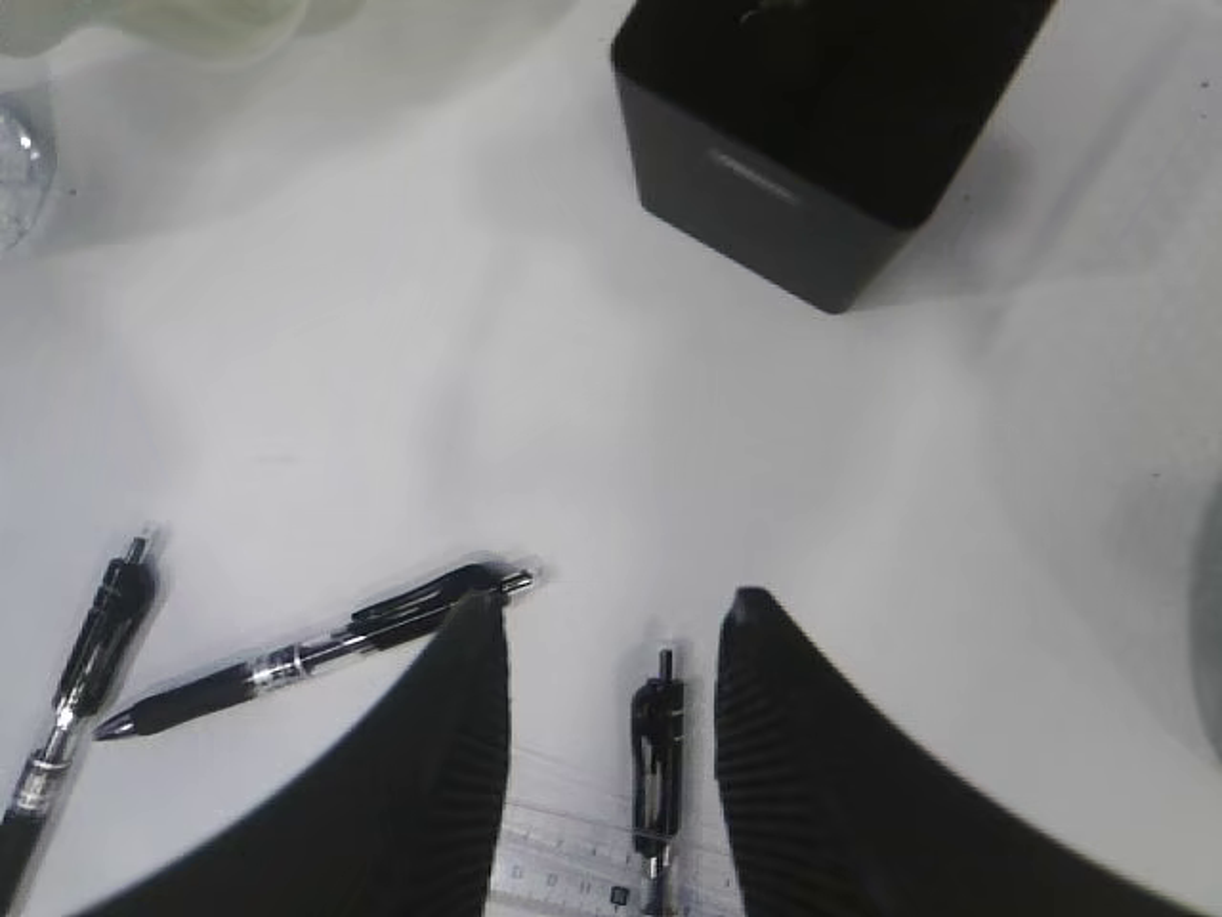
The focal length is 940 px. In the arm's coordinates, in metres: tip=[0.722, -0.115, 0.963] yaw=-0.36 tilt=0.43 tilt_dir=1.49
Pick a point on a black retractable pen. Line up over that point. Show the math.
Black retractable pen: pixel (409, 616)
Spot straight below the gripper: (662, 497)
Error right in the picture ≈ -0.077 m
Error up in the picture ≈ -0.036 m
Picture right, in the arm's axes = (cos(yaw), sin(yaw)) = (cos(-0.36), sin(-0.36)) = (0.936, -0.352)
Picture up, in the arm's axes = (-sin(yaw), cos(yaw)) = (0.352, 0.936)
Move = error right * picture right + error up * picture up = -0.077 * (0.936, -0.352) + (-0.036) * (0.352, 0.936) = (-0.085, -0.007) m
Goal = tip + move = (0.722, -0.115) + (-0.085, -0.007) = (0.637, -0.122) m
Length of the move = sqrt((-0.085)^2 + (-0.007)^2) = 0.085 m
Lined up to begin with (within 0.02 m)? 0.085 >= 0.02, so no
